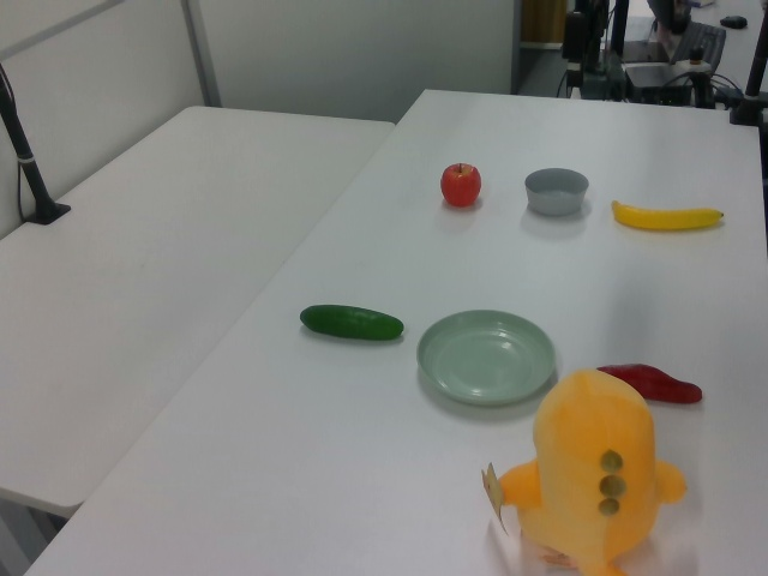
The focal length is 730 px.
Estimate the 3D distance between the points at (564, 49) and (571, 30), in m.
0.025
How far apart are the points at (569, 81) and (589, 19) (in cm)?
8.2
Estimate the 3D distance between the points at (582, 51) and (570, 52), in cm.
1.5
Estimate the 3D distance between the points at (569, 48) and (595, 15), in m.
0.054
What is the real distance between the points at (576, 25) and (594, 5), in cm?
5.8
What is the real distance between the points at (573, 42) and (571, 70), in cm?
3.6
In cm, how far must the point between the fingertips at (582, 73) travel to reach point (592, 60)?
4.4
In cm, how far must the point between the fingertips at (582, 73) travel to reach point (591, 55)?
4.5
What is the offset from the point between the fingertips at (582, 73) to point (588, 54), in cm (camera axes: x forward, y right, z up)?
2.5, 1.5, 3.5
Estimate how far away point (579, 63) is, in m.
0.986
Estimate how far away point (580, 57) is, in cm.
96.3
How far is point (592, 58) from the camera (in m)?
1.075
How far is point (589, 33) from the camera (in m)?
0.978
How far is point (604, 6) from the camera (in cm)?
99.4
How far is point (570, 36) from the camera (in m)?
0.957
